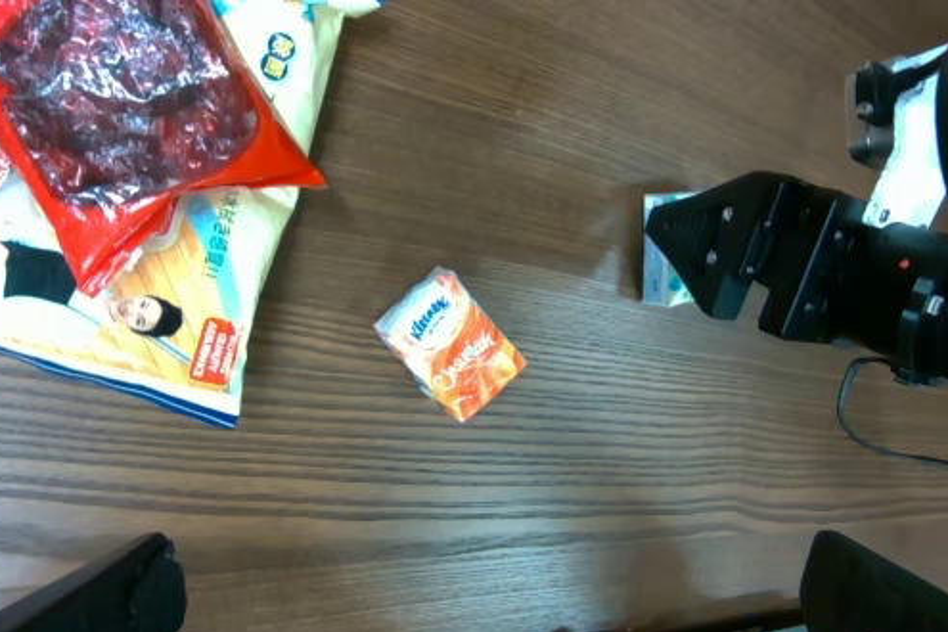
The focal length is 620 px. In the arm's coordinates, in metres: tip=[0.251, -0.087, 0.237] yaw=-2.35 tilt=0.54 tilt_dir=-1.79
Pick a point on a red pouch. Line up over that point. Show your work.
Red pouch: at (106, 85)
Spot straight below the gripper: (266, 331)
Error right in the picture ≈ -0.057 m
Error up in the picture ≈ 0.101 m
Picture right, in the arm's axes = (cos(yaw), sin(yaw)) = (cos(-2.35), sin(-2.35)) = (-0.703, -0.711)
Picture up, in the arm's axes = (-sin(yaw), cos(yaw)) = (0.711, -0.703)
Move = error right × picture right + error up × picture up = -0.057 × (-0.703, -0.711) + 0.101 × (0.711, -0.703) = (0.112, -0.030) m
Goal = tip + move = (0.251, -0.087) + (0.112, -0.030) = (0.363, -0.117) m
Length of the move = √(0.112² + (-0.030)²) = 0.116 m
Lined up to begin with (within 0.02 m)? 0.116 ≥ 0.02, so no
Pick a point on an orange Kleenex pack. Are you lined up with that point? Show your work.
Orange Kleenex pack: at (439, 332)
Spot straight below the gripper: (266, 331)
Error right in the picture ≈ 0.084 m
Error up in the picture ≈ -0.001 m
Picture right, in the arm's axes = (cos(yaw), sin(yaw)) = (cos(-2.35), sin(-2.35)) = (-0.703, -0.711)
Picture up, in the arm's axes = (-sin(yaw), cos(yaw)) = (0.711, -0.703)
Move = error right × picture right + error up × picture up = 0.084 × (-0.703, -0.711) + (-0.001) × (0.711, -0.703) = (-0.060, -0.059) m
Goal = tip + move = (0.251, -0.087) + (-0.060, -0.059) = (0.191, -0.146) m
Length of the move = √((-0.060)² + (-0.059)²) = 0.084 m
Lined up (within 0.02 m)? 0.084 ≥ 0.02, so no
